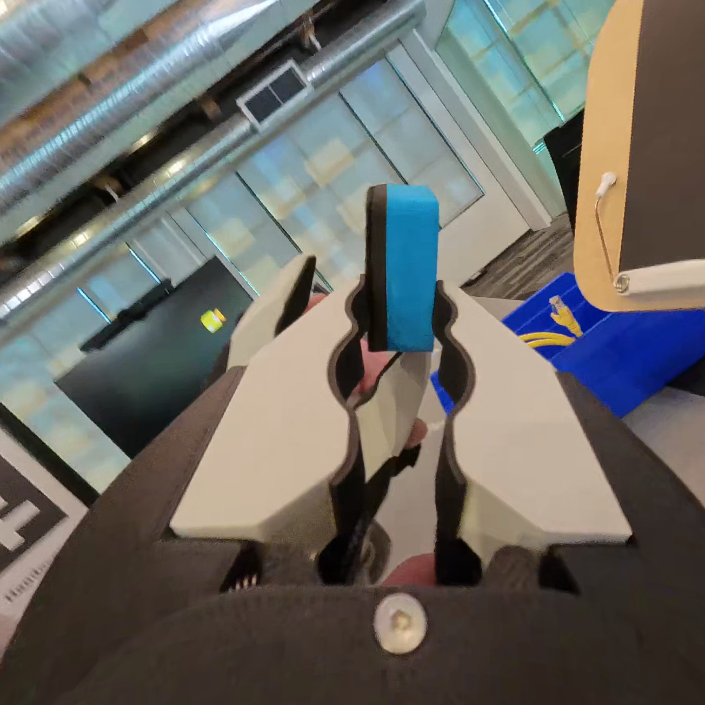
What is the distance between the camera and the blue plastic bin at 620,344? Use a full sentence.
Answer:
Seen from the camera, the blue plastic bin at 620,344 lies at a depth of 39.3 centimeters.
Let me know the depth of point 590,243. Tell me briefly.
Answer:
The depth at point 590,243 is 29.8 centimeters.
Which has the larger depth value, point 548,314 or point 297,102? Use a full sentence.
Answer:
Seen from the camera, of point 548,314 and point 297,102 the further one is point 297,102.
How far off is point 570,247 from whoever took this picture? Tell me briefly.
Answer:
The distance between the lens and point 570,247 is 365.5 centimeters.
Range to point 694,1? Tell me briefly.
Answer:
Along the camera's viewing axis, point 694,1 is 22.0 centimeters out.
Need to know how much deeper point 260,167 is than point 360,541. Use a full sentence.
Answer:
With point 360,541 set to zero depth, point 260,167 sits at 479.6 centimeters.
